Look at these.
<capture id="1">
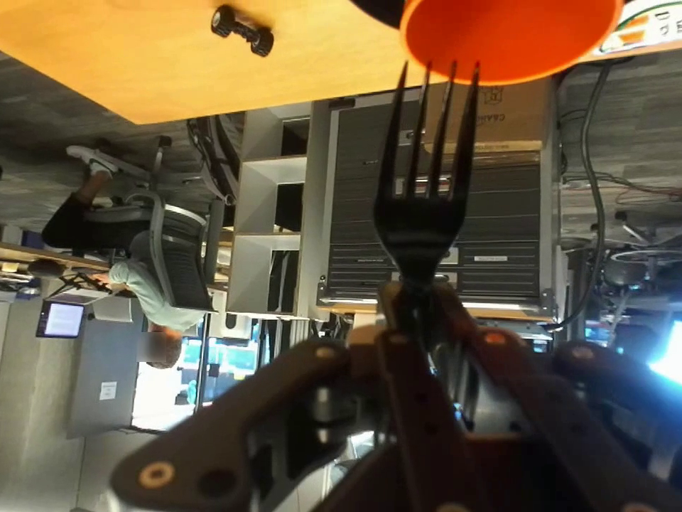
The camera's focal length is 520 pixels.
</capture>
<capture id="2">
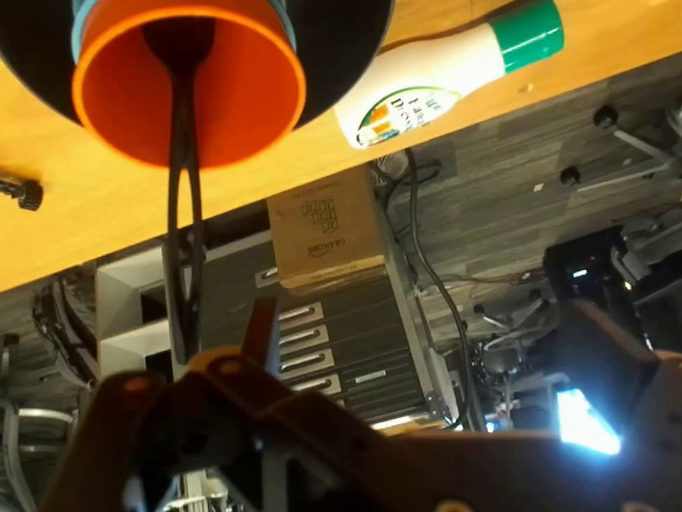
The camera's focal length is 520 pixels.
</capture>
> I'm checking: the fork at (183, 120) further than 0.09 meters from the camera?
yep
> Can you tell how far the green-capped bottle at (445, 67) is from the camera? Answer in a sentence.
That's 0.34 meters.
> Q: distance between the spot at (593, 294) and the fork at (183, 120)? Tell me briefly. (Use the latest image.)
Somewhere around 2.43 meters.
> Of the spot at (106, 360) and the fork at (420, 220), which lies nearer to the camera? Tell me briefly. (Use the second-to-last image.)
The fork at (420, 220), by the look of it.
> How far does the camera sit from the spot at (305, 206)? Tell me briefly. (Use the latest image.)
1.50 meters.
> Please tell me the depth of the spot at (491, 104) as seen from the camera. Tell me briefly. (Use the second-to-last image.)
1.40 meters, roughly.
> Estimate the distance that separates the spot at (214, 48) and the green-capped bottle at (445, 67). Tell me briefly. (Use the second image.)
About 0.18 meters apart.
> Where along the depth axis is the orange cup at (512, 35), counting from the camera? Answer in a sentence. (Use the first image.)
The depth is 0.22 meters.
